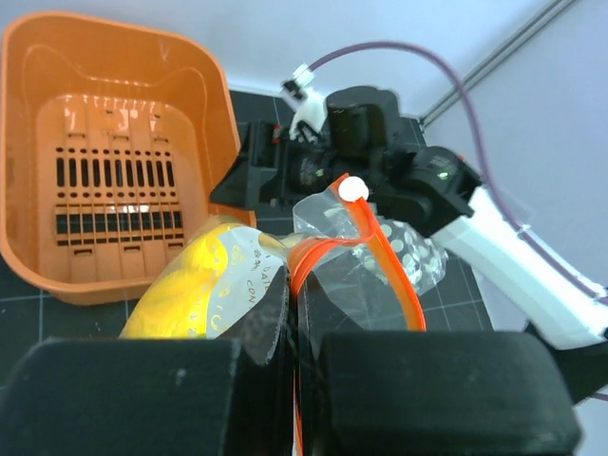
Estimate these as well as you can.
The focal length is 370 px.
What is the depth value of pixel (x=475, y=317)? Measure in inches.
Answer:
33.7 inches
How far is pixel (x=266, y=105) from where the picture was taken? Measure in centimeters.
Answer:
81.8 centimeters
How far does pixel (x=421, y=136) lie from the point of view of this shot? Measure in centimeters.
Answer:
103.6 centimeters
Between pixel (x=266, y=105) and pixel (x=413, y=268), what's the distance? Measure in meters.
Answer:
0.474 meters
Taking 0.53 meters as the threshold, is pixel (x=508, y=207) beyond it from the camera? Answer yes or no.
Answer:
yes
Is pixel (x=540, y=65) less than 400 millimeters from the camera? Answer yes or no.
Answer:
no
